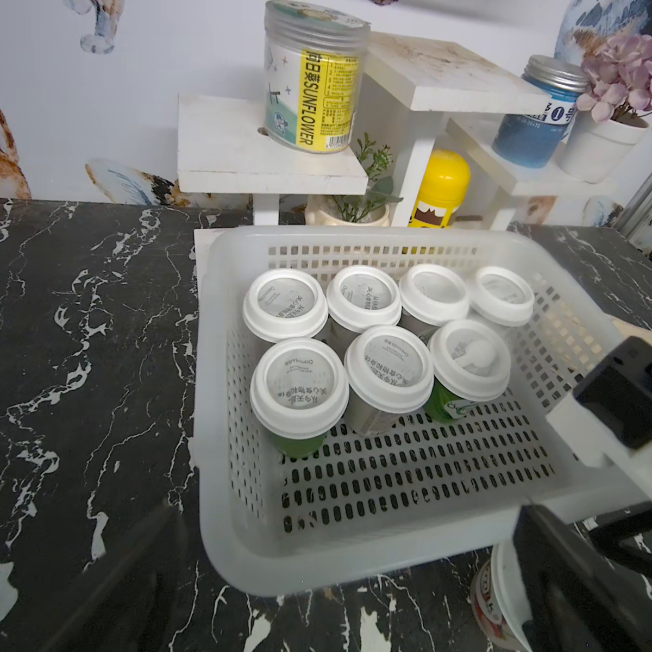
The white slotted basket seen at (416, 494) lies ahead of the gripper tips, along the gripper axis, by 5.6 inches.
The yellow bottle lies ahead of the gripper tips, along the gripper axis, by 14.9 inches.
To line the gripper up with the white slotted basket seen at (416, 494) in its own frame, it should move 2.1 inches to the right and 6.6 inches down.
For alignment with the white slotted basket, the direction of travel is right.
